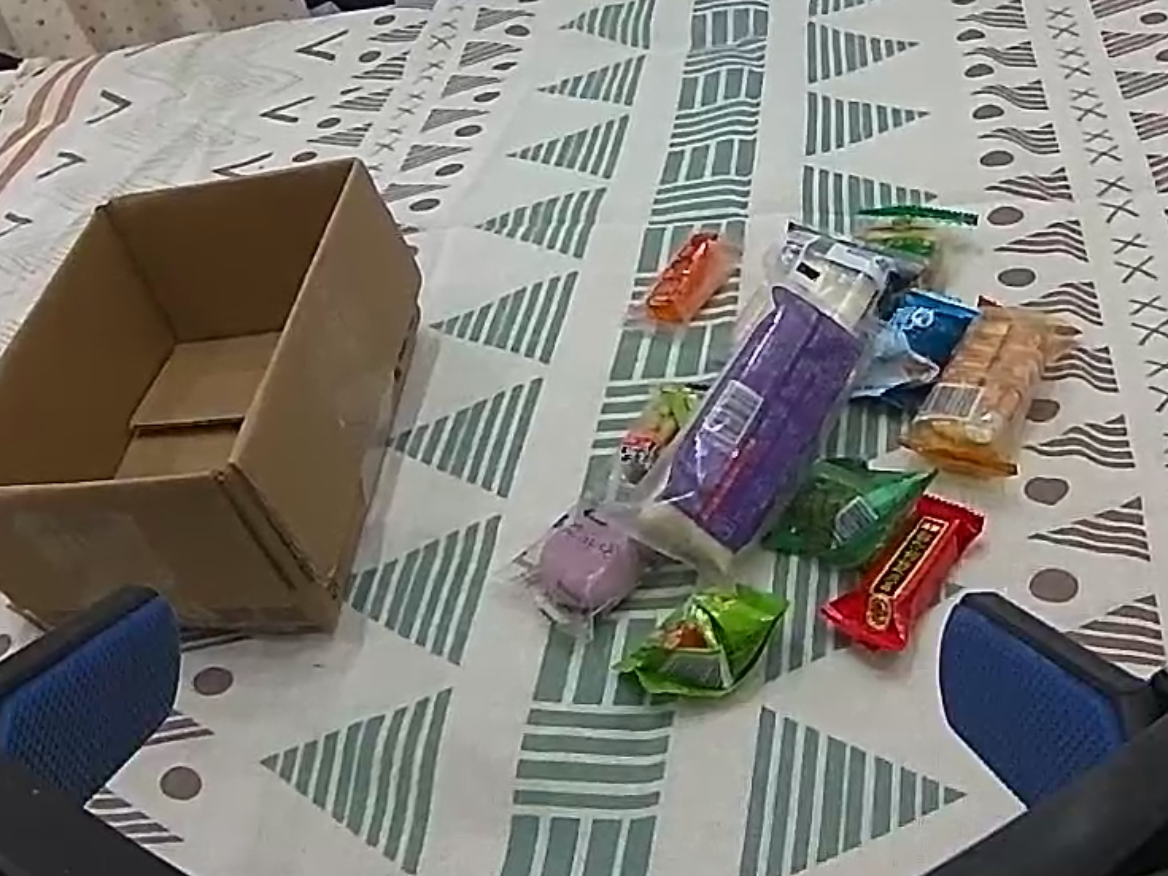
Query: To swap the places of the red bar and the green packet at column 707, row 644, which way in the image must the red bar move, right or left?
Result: Left
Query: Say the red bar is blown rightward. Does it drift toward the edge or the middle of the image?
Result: The edge
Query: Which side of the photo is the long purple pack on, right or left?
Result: Right
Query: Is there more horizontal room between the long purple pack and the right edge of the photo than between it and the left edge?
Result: No
